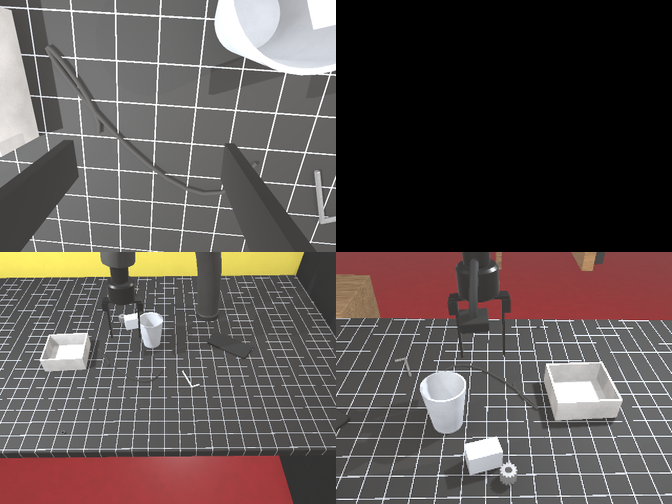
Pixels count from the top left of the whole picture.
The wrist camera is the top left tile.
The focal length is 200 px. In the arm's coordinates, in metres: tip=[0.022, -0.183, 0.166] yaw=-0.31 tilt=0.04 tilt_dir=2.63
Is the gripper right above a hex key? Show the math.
Hex key: pixel (320, 201)
Spot straight below the gripper: (163, 111)
Offset right in the image ≈ 0.175 m
Offset up in the image ≈ -0.095 m
Image right, in the arm's axes = (cos(yaw), sin(yaw)) = (cos(-0.31), sin(-0.31)) = (0.952, -0.305)
Image up, in the arm's axes = (-sin(yaw), cos(yaw)) = (0.305, 0.952)
Move = offset right × image right + offset up × image up = 0.175 × (0.952, -0.305) + (-0.095) × (0.305, 0.952) = (0.138, -0.144) m
New position = tip + move = (0.022, -0.183) + (0.138, -0.144) = (0.160, -0.327) m
Distance to move = √(0.138² + (-0.144)²) = 0.199 m
Lined up (within 0.02 m)? 0.199 ≥ 0.02, so no
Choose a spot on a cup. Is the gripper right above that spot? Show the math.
Cup: pixel (281, 33)
Spot straight below the gripper: (163, 111)
Offset right in the image ≈ 0.096 m
Offset up in the image ≈ 0.072 m
Image right, in the arm's axes = (cos(yaw), sin(yaw)) = (cos(-0.31), sin(-0.31)) = (0.952, -0.305)
Image up, in the arm's axes = (-sin(yaw), cos(yaw)) = (0.305, 0.952)
Move = offset right × image right + offset up × image up = 0.096 × (0.952, -0.305) + 0.072 × (0.305, 0.952) = (0.113, 0.039) m
New position = tip + move = (0.022, -0.183) + (0.113, 0.039) = (0.135, -0.144) m
Distance to move = √(0.113² + 0.039²) = 0.120 m
Lined up (within 0.02 m)? 0.120 ≥ 0.02, so no
